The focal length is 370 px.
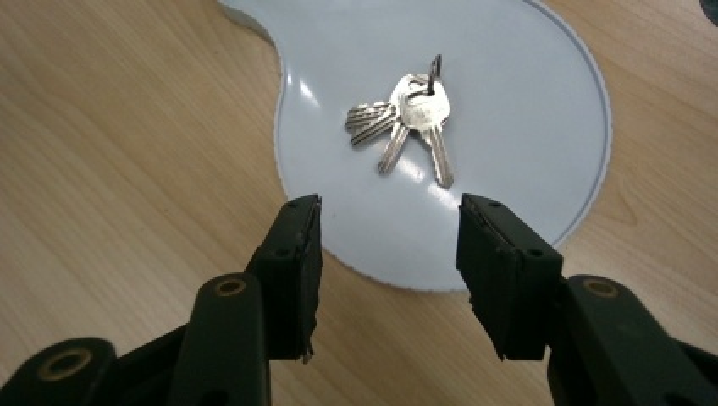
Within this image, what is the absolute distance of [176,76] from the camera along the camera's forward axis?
0.750 feet

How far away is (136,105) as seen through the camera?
230 mm

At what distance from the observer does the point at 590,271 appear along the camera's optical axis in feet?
0.591

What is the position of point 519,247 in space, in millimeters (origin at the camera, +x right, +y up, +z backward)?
(33, -9, -75)

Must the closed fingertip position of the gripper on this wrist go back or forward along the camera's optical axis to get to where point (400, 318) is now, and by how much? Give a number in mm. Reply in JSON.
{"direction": "forward", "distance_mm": 76}

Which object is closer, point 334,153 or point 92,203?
point 334,153

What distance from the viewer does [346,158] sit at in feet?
0.646

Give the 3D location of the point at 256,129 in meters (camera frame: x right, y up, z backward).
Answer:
(-0.059, 0.044, -0.216)

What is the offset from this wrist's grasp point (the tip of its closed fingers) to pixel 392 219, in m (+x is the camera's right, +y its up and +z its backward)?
(0.009, 0.000, -0.076)

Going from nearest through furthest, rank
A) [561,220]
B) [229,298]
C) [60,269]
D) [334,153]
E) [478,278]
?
[229,298], [478,278], [561,220], [334,153], [60,269]

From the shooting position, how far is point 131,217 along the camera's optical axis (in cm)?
21.9

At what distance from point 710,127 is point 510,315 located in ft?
0.624

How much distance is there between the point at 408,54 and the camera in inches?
7.97

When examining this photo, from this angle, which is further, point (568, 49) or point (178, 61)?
point (178, 61)

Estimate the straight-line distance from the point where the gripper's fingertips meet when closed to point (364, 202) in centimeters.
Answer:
8.0

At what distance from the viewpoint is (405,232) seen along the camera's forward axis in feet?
0.609

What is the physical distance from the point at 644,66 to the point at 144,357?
0.247m

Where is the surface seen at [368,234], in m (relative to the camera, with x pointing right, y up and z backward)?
(0.006, -0.015, -0.188)

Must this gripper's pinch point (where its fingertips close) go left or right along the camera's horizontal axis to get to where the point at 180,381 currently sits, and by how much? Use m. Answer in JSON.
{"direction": "left", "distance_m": 0.033}

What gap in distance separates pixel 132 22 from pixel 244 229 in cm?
16.1

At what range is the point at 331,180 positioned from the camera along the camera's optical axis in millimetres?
195

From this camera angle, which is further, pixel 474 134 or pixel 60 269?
pixel 60 269

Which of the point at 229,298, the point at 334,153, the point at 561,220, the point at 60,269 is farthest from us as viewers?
the point at 60,269

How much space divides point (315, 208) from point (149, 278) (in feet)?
0.535

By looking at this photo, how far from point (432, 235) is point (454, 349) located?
5.8 centimetres

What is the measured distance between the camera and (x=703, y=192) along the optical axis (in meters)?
0.179

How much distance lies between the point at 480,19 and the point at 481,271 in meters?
0.165
